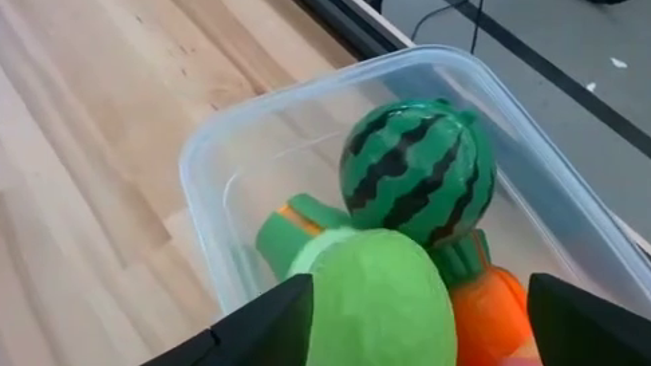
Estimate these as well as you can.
wrist cam says up or down from the tool axis for the orange carrot at pixel [489, 313]?
A) down
B) up
Answer: A
If the gripper were to line up with the orange carrot at pixel [489, 313], would it shift left or right?
A) right
B) left
Answer: A
how much further forward from fingertips to the orange carrot at pixel [489, 313]
A) 3 inches
B) 2 inches
C) 1 inch
Answer: B
